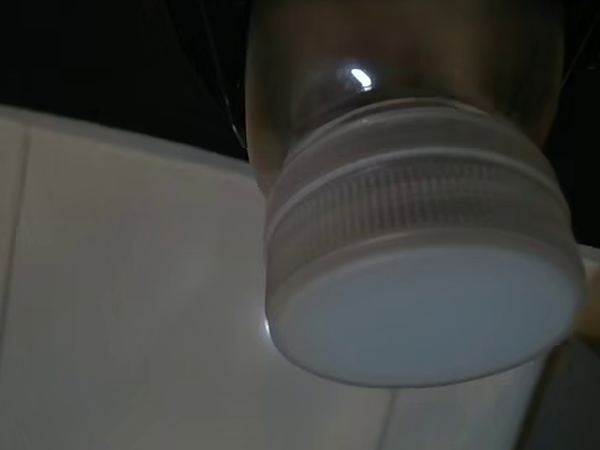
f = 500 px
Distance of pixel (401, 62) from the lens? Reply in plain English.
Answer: Measured from the camera, pixel (401, 62) is 6 cm away.
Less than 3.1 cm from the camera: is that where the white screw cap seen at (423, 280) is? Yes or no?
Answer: No.
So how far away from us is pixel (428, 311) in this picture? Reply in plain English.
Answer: The picture puts pixel (428, 311) at a depth of 7 cm.
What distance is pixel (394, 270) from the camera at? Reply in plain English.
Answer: Pixel (394, 270) has a depth from the camera of 6 cm.
